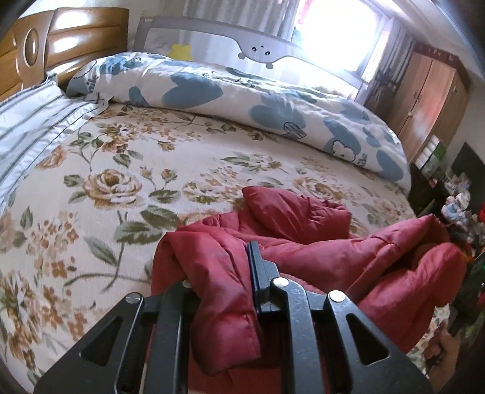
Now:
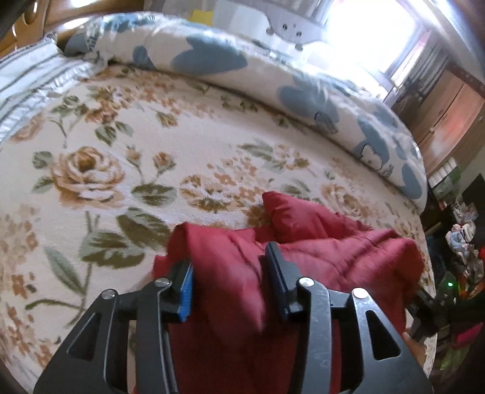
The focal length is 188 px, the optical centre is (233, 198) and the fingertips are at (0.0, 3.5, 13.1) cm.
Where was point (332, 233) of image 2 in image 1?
[297, 209]
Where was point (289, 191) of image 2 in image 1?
[264, 186]
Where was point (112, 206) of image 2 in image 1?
[136, 206]
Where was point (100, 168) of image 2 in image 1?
[123, 183]
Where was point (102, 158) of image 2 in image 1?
[123, 176]
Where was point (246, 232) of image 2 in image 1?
[231, 215]
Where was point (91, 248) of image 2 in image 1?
[123, 233]
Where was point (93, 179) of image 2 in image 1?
[119, 190]
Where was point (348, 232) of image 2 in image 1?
[312, 208]
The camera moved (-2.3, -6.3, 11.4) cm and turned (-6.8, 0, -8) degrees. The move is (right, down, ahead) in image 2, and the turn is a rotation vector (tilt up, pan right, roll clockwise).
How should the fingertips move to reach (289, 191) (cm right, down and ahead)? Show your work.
Match in image 1: (264, 186)
Lens distortion: small
Without the rotation = (264, 186) rotated by (6.8, 0, 8) degrees = (267, 168)
Parallax in y = 168 - 191 = -23 px
Pixels from centre = 168 - 198 = -30 px
Depth = (focal length × move down - pixels from centre × move ahead) / parallax = (188 × (-6.3) - (-30) × 11.4) / (-23) = (-1184.4 - (-342)) / (-23) = -842.4 / (-23) = 36.6 cm
Right of the camera ≈ 11.3 cm
Down from the camera ≈ -1.3 cm
From the fingertips = (right, down, depth) - fingertips = (11.3, -1.3, 36.6) - (0.0, 3.5, 13.1) = (11.3, -4.8, 23.5) cm
Would closing now pinch that exact spot? no
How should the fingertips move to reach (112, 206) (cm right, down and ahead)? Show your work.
Match in image 1: (136, 206)
Lens distortion: too large to triangulate
Estimated depth ≈ 21.9 cm
Right of the camera ≈ -16.6 cm
Down from the camera ≈ 1.1 cm
From the fingertips = (right, down, depth) - fingertips = (-16.6, 1.1, 21.9) - (0.0, 3.5, 13.1) = (-16.6, -2.4, 8.8) cm
Would closing now pinch that exact spot? no
